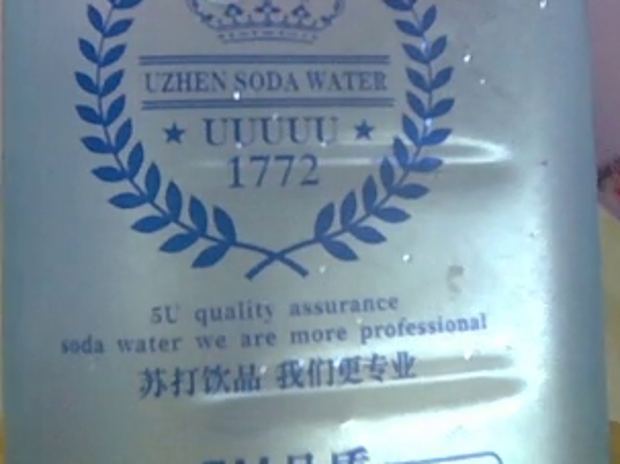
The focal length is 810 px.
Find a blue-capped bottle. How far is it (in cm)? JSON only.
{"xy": [307, 334], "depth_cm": 6.2}
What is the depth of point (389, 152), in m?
0.066
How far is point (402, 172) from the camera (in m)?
0.066
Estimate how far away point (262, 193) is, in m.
0.062
